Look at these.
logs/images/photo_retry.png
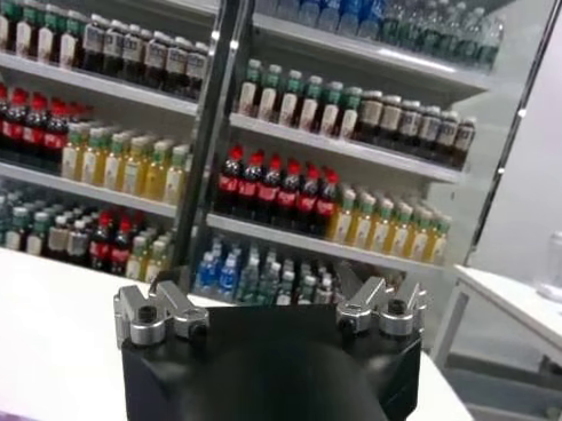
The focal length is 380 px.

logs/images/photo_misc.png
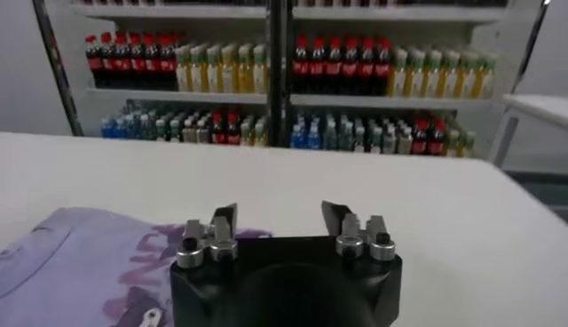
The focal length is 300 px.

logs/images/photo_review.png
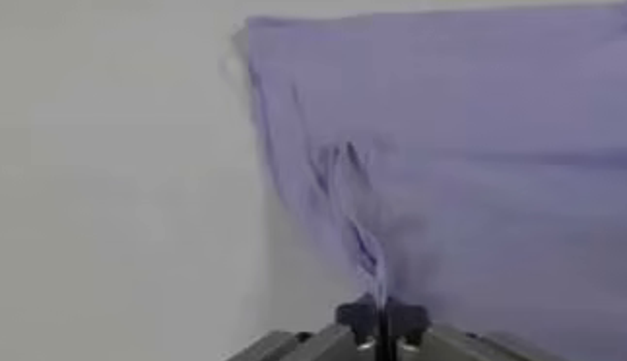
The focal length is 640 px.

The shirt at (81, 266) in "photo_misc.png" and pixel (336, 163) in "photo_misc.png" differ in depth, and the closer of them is the shirt at (81, 266) in "photo_misc.png".
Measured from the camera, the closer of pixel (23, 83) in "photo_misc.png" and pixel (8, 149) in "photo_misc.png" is pixel (8, 149) in "photo_misc.png".
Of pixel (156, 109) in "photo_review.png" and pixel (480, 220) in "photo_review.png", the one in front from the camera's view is pixel (480, 220) in "photo_review.png".
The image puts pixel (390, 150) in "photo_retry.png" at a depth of 137 cm.
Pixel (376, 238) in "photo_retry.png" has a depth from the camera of 138 cm.
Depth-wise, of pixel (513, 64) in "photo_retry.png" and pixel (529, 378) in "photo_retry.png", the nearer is pixel (513, 64) in "photo_retry.png".
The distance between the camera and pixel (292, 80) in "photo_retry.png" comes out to 131 cm.
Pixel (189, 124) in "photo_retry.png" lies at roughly 154 cm from the camera.
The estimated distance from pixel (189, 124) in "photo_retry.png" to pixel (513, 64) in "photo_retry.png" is 118 cm.
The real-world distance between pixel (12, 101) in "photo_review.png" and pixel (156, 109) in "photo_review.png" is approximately 8 cm.
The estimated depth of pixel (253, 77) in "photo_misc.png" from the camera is 134 cm.
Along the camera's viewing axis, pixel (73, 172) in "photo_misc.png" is 50 cm out.
